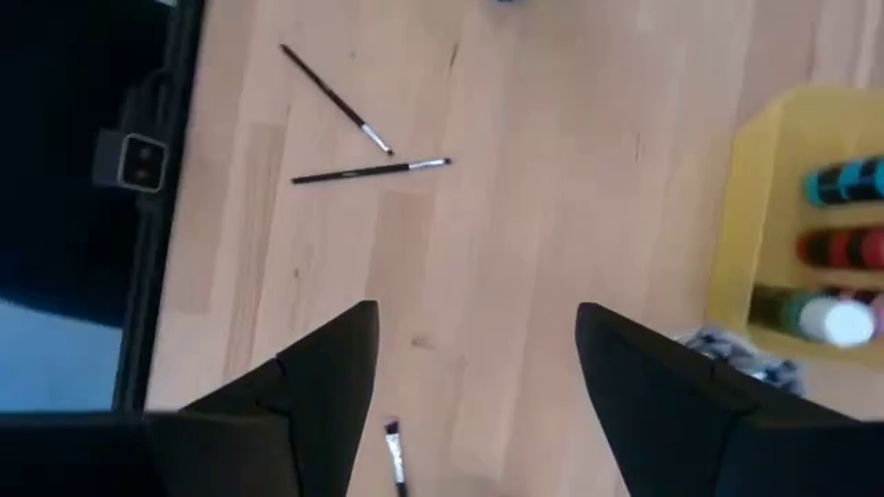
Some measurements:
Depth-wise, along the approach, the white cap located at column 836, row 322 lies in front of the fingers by 13.6 centimetres.
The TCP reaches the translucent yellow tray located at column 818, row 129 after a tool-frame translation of 29.5 centimetres to the right, 1.7 centimetres up and 27.5 centimetres forward.
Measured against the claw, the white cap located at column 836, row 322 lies right.
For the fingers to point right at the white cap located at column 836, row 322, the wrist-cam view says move down.
